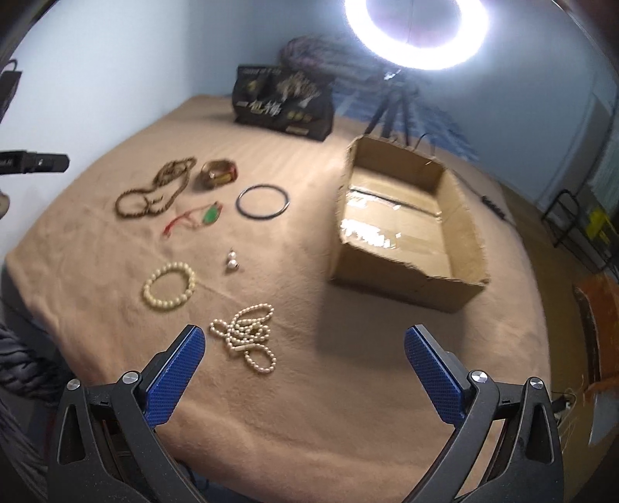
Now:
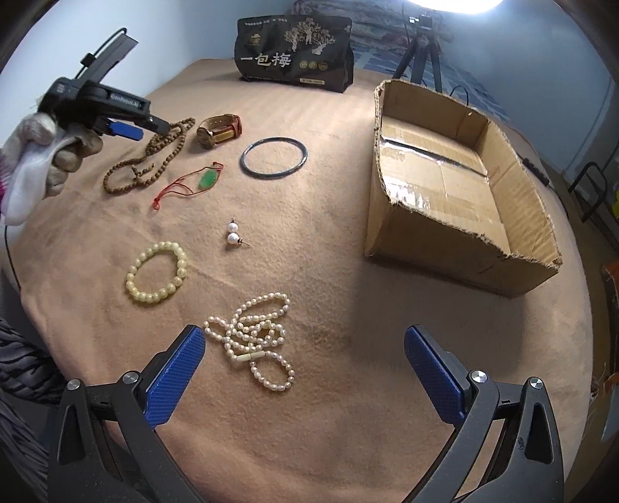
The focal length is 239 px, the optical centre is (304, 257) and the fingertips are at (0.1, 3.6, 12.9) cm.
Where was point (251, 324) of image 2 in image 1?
[245, 325]
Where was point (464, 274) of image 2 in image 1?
[403, 293]
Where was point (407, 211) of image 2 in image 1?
[352, 249]
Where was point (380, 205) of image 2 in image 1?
[336, 244]
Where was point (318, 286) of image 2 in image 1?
[293, 300]
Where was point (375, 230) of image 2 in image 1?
[334, 261]
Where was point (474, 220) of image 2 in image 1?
[419, 253]
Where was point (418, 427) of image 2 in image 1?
[370, 405]
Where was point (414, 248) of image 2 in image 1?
[362, 274]
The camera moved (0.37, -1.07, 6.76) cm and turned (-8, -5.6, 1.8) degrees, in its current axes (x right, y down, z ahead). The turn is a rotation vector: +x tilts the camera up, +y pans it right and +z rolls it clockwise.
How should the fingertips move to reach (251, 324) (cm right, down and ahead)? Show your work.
Match in image 1: (245, 325)
Lens distortion: small
Corrected for the turn = (245, 325) rotated by (8, 5.6, -1.8) degrees = (272, 291)
Parallax in y = 291 − 324 = -33 px
Pixels from centre = 291 − 257 = 34 px
Depth = (focal length × move down − pixels from centre × move ahead) / parallax = (239 × (-1.07) − 34 × 6.76) / (-33) = (-255.73 − 229.84) / (-33) = -485.57 / (-33) = 14.7 cm
Right of the camera ≈ -3.4 cm
Down from the camera ≈ 4.3 cm
Offset = (right, down, depth) − fingertips = (-3.4, 4.3, 14.7) − (0.1, 3.6, 12.9) = (-3.5, 0.7, 1.8) cm
Between the fingers? no
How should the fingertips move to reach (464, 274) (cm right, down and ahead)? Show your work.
Match in image 1: (403, 293)
Lens distortion: too large to triangulate
Depth ≈ 14.7 cm
Right of the camera ≈ 11.8 cm
Down from the camera ≈ 1.3 cm
Offset = (right, down, depth) − fingertips = (11.8, 1.3, 14.7) − (0.1, 3.6, 12.9) = (11.7, -2.3, 1.8) cm
Between the fingers? no
